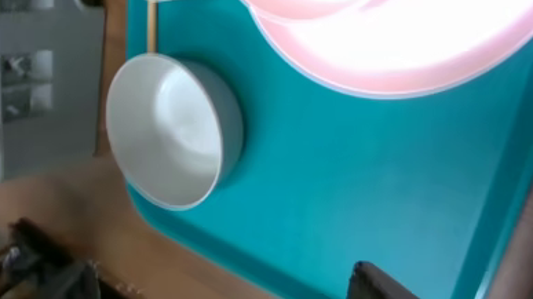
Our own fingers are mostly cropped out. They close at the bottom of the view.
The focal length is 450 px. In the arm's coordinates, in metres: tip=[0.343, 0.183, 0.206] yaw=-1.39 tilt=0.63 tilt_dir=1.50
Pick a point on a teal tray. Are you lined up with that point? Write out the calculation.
Teal tray: at (382, 182)
Where the gripper would land if lowered vertically: (431, 101)
Offset right in the picture ≈ -0.023 m
Offset up in the picture ≈ -0.058 m
Picture right, in the arm's axes = (cos(yaw), sin(yaw)) = (cos(-1.39), sin(-1.39)) = (0.180, -0.984)
Picture up, in the arm's axes = (-sin(yaw), cos(yaw)) = (0.984, 0.180)
Move = offset right × picture right + offset up × picture up = -0.023 × (0.180, -0.984) + (-0.058) × (0.984, 0.180) = (-0.061, 0.012) m
Target = tip + move = (0.343, 0.183) + (-0.061, 0.012) = (0.282, 0.195) m
Length of the move = √((-0.061)² + 0.012²) = 0.062 m
Lined up (within 0.02 m)? 0.062 ≥ 0.02, so no
